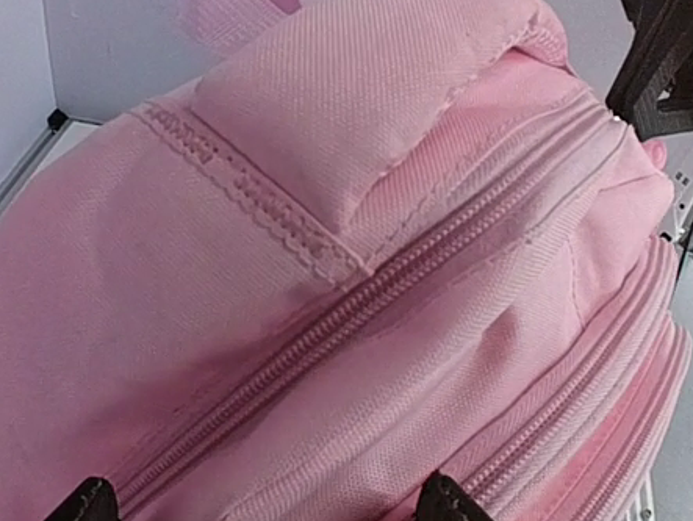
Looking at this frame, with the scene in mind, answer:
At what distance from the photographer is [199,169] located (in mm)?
104

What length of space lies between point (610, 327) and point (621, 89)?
0.100 meters

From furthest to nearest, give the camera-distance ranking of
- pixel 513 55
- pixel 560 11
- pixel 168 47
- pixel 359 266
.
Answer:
pixel 168 47 → pixel 560 11 → pixel 513 55 → pixel 359 266

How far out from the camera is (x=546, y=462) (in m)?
0.115

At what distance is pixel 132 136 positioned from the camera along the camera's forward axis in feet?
0.356

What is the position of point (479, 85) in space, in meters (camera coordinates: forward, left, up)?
(0.120, -0.032, 0.041)

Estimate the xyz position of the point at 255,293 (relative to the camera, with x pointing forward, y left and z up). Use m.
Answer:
(0.100, 0.017, -0.006)

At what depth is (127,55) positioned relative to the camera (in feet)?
2.129

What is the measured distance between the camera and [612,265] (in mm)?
147

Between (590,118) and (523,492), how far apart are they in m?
0.096

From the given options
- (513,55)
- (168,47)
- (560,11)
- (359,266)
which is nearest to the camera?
(359,266)

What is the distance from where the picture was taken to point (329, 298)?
0.332ft

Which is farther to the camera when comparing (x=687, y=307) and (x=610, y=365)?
(x=687, y=307)

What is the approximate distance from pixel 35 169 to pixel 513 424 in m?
0.711

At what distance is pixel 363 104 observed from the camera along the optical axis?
101 mm

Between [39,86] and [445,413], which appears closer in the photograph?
[445,413]

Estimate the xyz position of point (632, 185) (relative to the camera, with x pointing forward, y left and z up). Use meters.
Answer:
(0.160, -0.096, 0.023)

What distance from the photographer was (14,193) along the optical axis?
1.958 ft

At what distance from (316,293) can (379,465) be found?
0.036 m

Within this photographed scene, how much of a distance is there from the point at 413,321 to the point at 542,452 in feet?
0.159

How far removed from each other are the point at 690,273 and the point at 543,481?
32.20 inches

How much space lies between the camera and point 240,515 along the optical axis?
0.089 metres
